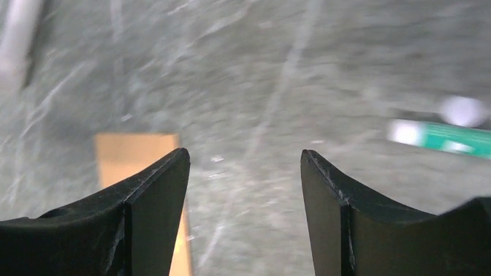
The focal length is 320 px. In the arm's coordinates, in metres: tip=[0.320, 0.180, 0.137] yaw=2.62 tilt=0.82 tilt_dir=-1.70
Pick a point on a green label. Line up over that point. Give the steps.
Green label: pixel (448, 139)
Where the gripper would land: (309, 120)
Error right in the image ≈ 0.101 m
Error up in the image ≈ -0.005 m
Image right, in the arm's axes = (cos(yaw), sin(yaw)) = (cos(2.62), sin(2.62)) = (-0.867, 0.498)
Image up, in the arm's axes = (-sin(yaw), cos(yaw)) = (-0.498, -0.867)
Move = error right × image right + error up × image up = 0.101 × (-0.867, 0.498) + (-0.005) × (-0.498, -0.867) = (-0.085, 0.055) m
Target = tip + move = (0.320, 0.180) + (-0.085, 0.055) = (0.235, 0.235) m
Length of the move = √((-0.085)² + 0.055²) = 0.101 m
Already lined up (within 0.02 m)? 0.101 ≥ 0.02, so no
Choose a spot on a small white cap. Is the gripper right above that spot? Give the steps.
Small white cap: pixel (463, 110)
Where the gripper would land: (309, 120)
Error right in the image ≈ 0.108 m
Error up in the image ≈ 0.014 m
Image right, in the arm's axes = (cos(yaw), sin(yaw)) = (cos(2.62), sin(2.62)) = (-0.867, 0.498)
Image up, in the arm's axes = (-sin(yaw), cos(yaw)) = (-0.498, -0.867)
Move = error right × image right + error up × image up = 0.108 × (-0.867, 0.498) + 0.014 × (-0.498, -0.867) = (-0.101, 0.042) m
Target = tip + move = (0.320, 0.180) + (-0.101, 0.042) = (0.219, 0.222) m
Length of the move = √((-0.101)² + 0.042²) = 0.109 m
Lined up (within 0.02 m)? 0.109 ≥ 0.02, so no
